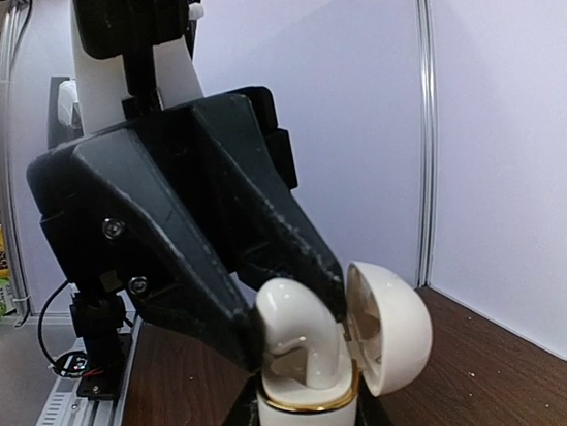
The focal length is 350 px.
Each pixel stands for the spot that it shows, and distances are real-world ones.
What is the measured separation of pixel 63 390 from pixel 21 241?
1.248 ft

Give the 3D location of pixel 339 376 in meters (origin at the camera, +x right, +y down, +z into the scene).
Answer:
(0.011, 0.033, 0.065)

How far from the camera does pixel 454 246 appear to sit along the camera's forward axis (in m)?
0.796

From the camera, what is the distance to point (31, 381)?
0.430 m

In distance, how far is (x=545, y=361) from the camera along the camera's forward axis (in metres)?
0.453

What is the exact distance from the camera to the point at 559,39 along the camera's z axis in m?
0.438

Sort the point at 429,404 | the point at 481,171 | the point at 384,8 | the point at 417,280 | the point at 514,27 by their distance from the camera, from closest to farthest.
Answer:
the point at 429,404 → the point at 514,27 → the point at 481,171 → the point at 384,8 → the point at 417,280

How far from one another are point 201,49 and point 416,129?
1.843 feet

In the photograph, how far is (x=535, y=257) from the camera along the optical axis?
1.809ft

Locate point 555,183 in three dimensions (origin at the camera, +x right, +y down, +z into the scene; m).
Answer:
(0.491, -0.051, 0.500)

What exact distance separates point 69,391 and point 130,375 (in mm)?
107

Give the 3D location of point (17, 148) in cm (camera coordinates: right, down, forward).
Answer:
(-57.9, -13.5, 59.9)

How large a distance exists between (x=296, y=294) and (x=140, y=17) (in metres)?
0.090

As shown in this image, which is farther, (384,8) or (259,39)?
(384,8)

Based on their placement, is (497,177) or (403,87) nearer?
(497,177)

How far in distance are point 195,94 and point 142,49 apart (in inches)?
1.43

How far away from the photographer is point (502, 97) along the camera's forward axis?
0.602m

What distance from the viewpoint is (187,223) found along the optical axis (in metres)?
0.071

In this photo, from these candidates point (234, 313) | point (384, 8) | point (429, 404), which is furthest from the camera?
point (384, 8)

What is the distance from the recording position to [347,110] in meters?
0.785

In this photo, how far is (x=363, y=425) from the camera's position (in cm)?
6.5

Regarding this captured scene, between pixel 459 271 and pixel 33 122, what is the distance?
3.419ft

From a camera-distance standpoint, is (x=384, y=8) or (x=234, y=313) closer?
(x=234, y=313)
